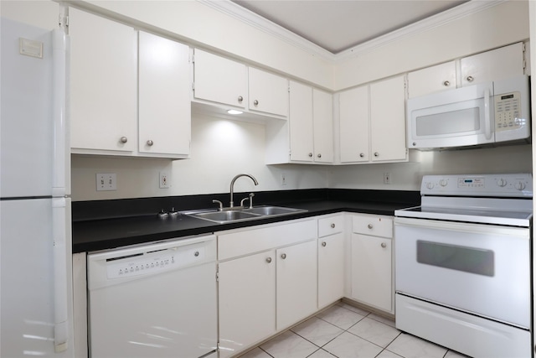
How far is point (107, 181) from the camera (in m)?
1.727
